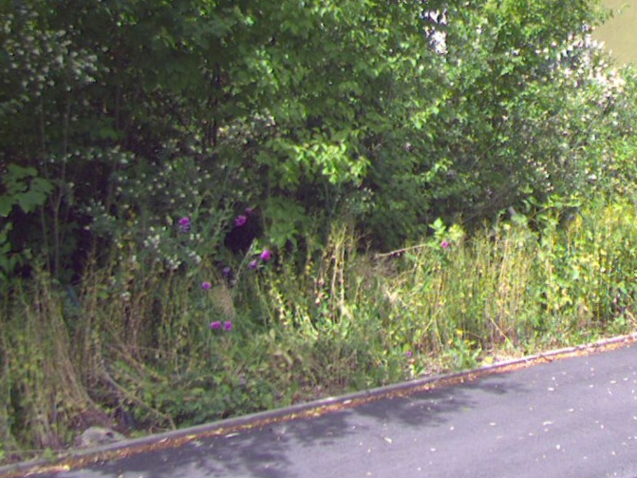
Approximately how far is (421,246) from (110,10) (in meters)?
2.59

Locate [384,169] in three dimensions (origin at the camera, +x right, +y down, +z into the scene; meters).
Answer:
(0.51, -0.52, 7.24)

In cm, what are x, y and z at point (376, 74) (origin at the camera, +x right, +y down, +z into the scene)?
(47, -127, 748)

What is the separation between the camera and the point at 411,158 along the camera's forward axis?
24.0 feet

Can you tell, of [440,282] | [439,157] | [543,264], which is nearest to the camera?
[440,282]

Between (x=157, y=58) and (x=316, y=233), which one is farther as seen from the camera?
(x=316, y=233)

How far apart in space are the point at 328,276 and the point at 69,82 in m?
2.04

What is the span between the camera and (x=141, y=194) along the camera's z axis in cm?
605

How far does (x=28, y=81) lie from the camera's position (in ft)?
18.3

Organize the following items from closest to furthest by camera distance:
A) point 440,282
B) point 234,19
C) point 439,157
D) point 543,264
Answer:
point 234,19
point 440,282
point 543,264
point 439,157

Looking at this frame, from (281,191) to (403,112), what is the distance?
1.61 m

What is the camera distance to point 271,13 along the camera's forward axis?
633 centimetres

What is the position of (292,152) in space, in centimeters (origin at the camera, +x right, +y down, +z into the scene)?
(-16, -54, 613)

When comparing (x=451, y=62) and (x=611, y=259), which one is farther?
(x=451, y=62)

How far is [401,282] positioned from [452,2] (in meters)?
3.10

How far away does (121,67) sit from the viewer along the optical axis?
639 cm

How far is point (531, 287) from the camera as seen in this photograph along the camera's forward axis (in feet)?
22.9

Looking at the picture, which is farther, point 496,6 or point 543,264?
point 496,6

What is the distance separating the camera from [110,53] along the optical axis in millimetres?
6584

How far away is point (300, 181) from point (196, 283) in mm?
1309

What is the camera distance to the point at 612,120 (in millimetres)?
11160

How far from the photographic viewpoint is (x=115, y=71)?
7008 mm

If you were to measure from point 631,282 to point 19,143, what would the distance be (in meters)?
4.84
